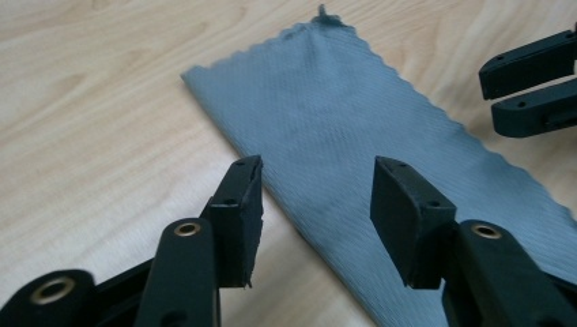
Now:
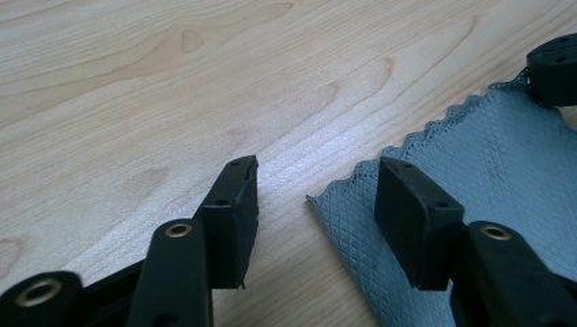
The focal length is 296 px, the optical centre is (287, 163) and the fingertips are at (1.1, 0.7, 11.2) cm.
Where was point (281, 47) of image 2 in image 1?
[167, 4]
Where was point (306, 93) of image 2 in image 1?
[184, 28]
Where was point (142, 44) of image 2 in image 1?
[62, 6]
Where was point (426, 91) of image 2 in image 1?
[268, 24]
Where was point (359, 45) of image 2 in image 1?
[224, 1]
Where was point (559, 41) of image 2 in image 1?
out of view
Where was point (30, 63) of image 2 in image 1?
out of view
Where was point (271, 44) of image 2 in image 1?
[160, 2]
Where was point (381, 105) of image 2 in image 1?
[236, 33]
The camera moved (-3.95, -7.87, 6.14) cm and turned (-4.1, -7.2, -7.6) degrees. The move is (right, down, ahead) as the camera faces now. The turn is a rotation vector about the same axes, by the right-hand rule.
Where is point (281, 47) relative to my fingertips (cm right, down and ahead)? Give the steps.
In image 1: (167, 4)
Lens distortion: small
Corrected for the turn = (167, 4) rotated by (4.1, 7.2, 7.6) degrees = (227, -30)
Parallax in y = -30 − 47 = -77 px
Pixels from centre = -30 − 163 = -193 px
Depth = (focal length × move down − pixels from centre × move ahead) ÷ parallax = (296 × (-7.87) − (-193) × 6.14) ÷ (-77) = (-2329.52 − (-1185.02)) ÷ (-77) = -1144.5 ÷ (-77) = 14.9 cm
Right of the camera = (x − centre x) × depth ÷ focal length = (281 − 287) × 14.9 ÷ 296 = -0.3 cm
Down from the camera = (y − centre y) × depth ÷ focal length = (47 − 163) × 14.9 ÷ 296 = -5.8 cm
Offset = (right, down, depth) − fingertips = (-0.3, -5.8, 14.9) − (1.1, 0.7, 11.2) = (-1.4, -6.5, 3.7) cm
Between the fingers? no
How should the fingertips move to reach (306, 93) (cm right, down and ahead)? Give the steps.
In image 1: (184, 28)
Lens distortion: small
Corrected for the turn = (184, 28) rotated by (4.1, 7.2, 7.6) degrees = (241, -4)
Parallax in y = -4 − 93 = -97 px
Pixels from centre = -4 − 163 = -167 px
Depth = (focal length × move down − pixels from centre × move ahead) ÷ parallax = (296 × (-7.87) − (-167) × 6.14) ÷ (-97) = (-2329.52 − (-1025.38)) ÷ (-97) = -1304.14 ÷ (-97) = 13.4 cm
Right of the camera = (x − centre x) × depth ÷ focal length = (306 − 287) × 13.4 ÷ 296 = 0.9 cm
Down from the camera = (y − centre y) × depth ÷ focal length = (93 − 163) × 13.4 ÷ 296 = -3.2 cm
Offset = (right, down, depth) − fingertips = (0.9, -3.2, 13.4) − (1.1, 0.7, 11.2) = (-0.2, -3.9, 2.2) cm
Between the fingers? no
